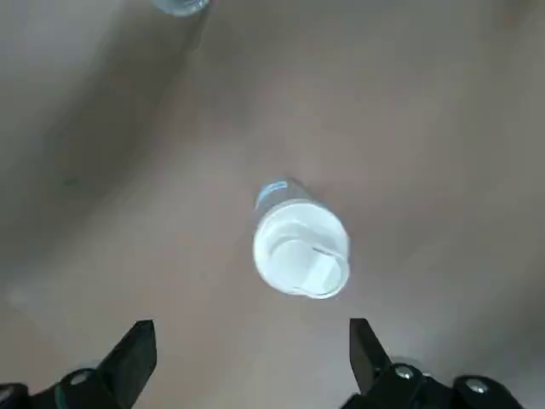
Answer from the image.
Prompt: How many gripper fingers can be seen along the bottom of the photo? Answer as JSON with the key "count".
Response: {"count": 2}

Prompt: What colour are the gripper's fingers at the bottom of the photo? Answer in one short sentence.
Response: The gripper's fingers are black.

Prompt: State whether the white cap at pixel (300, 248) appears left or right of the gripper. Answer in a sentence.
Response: In this image, the white cap at pixel (300, 248) sits on the gripper's right.

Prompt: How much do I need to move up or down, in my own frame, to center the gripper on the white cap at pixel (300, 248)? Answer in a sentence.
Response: To line the gripper up with the white cap at pixel (300, 248) in its own frame, it must move 2.6 cm up.

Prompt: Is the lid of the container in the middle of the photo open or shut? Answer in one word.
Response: Shut

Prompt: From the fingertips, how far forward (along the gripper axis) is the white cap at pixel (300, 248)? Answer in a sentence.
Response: The axial distance from the jaws to the white cap at pixel (300, 248) is 3.7 cm.

